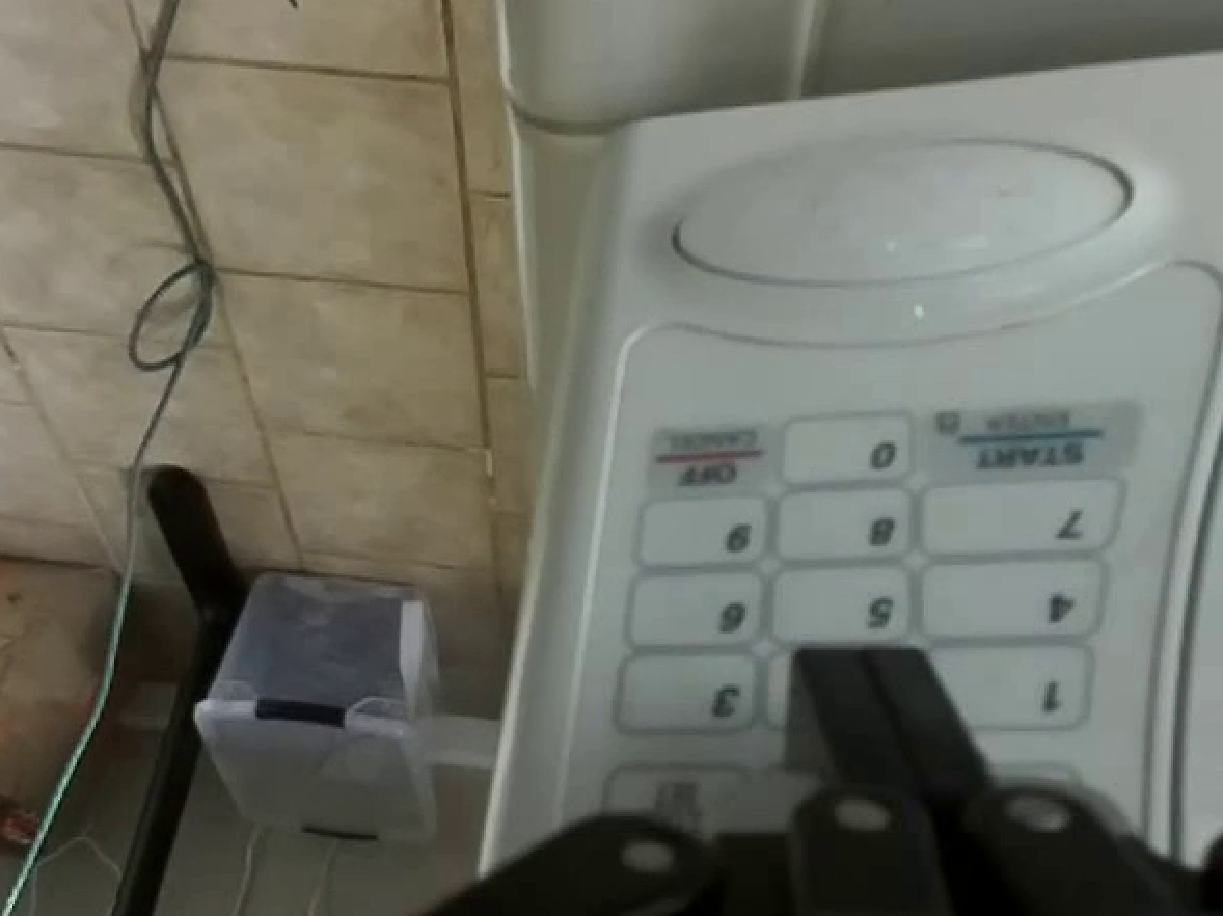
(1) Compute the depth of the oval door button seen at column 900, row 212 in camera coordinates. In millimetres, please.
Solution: 221
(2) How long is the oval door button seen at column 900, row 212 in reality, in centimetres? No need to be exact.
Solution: 6
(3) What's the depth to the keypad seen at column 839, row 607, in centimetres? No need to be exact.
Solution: 19
